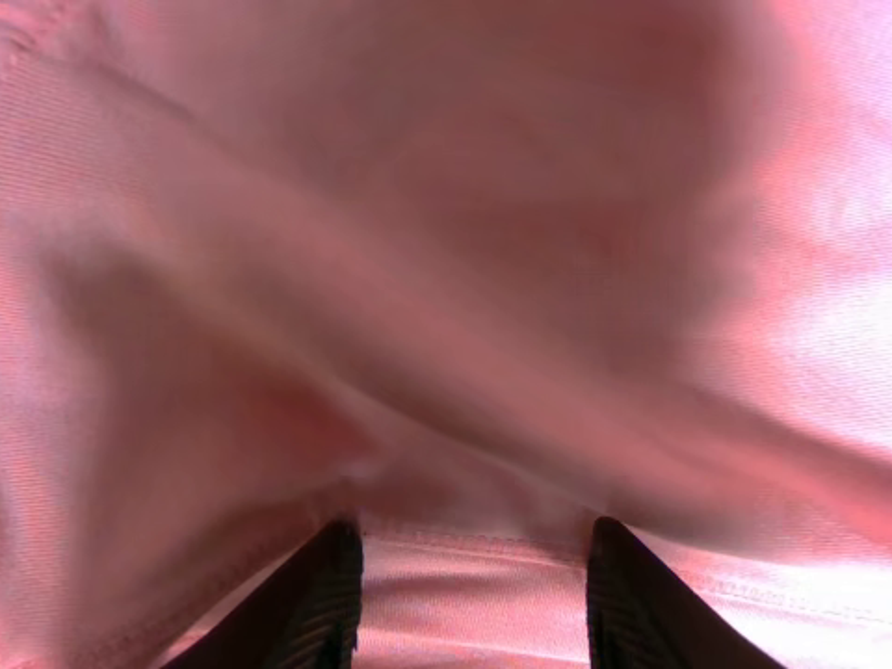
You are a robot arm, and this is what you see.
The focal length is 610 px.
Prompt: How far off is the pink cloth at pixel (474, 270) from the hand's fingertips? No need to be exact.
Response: 0.04 metres

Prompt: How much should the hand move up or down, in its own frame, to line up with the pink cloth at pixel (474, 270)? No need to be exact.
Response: up: 0.04 metres

